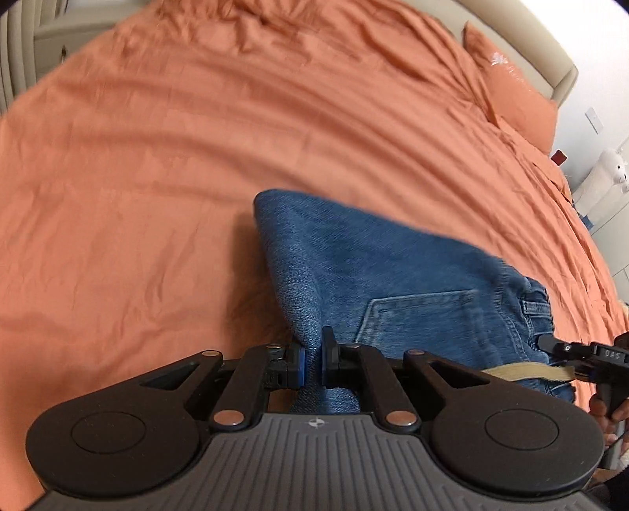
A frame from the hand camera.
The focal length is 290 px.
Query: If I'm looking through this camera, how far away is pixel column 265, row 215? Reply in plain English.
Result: The camera is separated from pixel column 265, row 215 by 7.1 inches.
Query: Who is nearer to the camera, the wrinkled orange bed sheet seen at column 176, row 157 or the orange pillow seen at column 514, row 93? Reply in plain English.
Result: Between the wrinkled orange bed sheet seen at column 176, row 157 and the orange pillow seen at column 514, row 93, the one more in the foreground is the wrinkled orange bed sheet.
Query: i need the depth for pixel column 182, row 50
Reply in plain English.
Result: The z-distance from the camera to pixel column 182, row 50 is 11.6 inches.
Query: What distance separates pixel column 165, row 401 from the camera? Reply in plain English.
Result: The camera is separated from pixel column 165, row 401 by 2.4 inches.
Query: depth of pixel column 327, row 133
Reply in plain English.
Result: The distance from the camera to pixel column 327, row 133 is 12.0 inches.
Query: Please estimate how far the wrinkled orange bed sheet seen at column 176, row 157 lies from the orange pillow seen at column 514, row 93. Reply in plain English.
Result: The orange pillow seen at column 514, row 93 lies at a distance from the wrinkled orange bed sheet seen at column 176, row 157 of about 48.0 inches.
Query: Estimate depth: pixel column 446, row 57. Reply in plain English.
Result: Seen from the camera, pixel column 446, row 57 lies at a depth of 25.1 inches.
